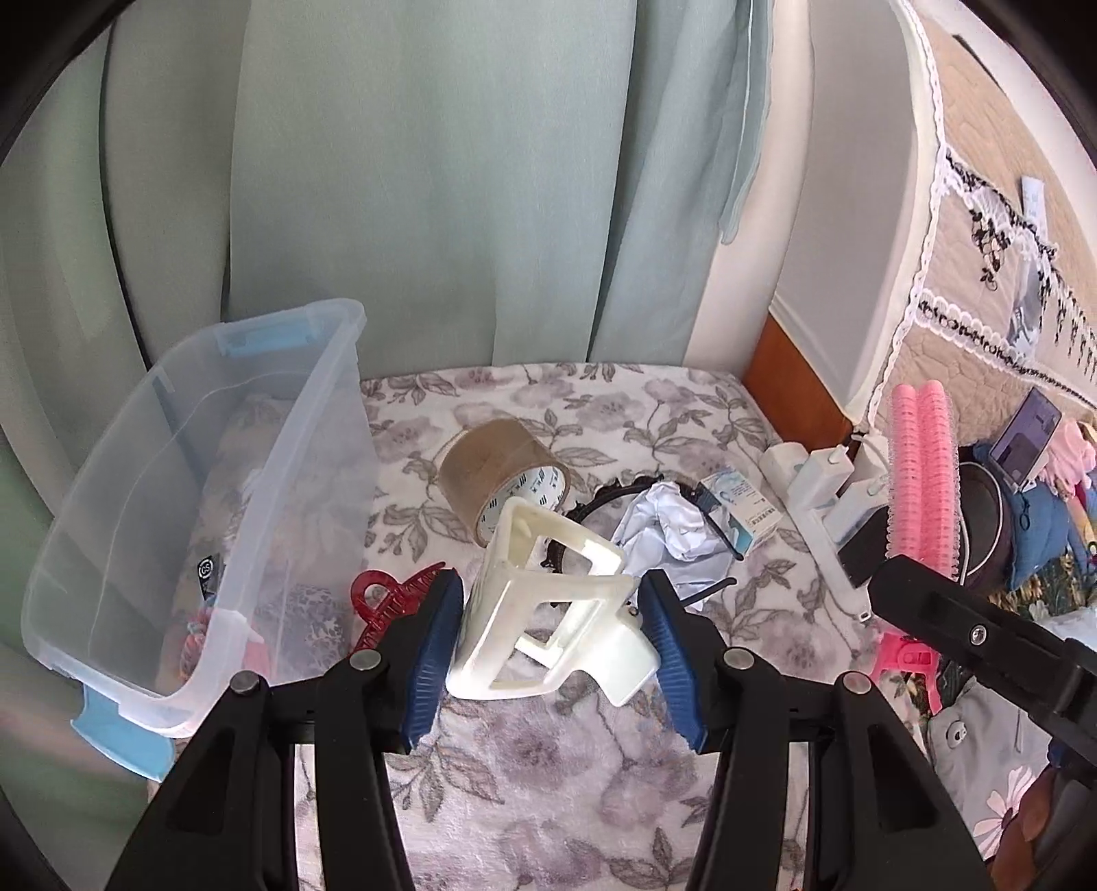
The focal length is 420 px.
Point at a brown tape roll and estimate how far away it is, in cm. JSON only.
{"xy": [500, 472], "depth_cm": 27.8}
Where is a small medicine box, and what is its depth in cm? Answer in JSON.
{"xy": [741, 511], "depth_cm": 32.5}
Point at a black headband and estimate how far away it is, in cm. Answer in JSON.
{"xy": [604, 496], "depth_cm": 33.6}
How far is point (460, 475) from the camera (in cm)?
29.2
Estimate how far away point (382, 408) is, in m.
0.440
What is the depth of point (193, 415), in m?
0.290
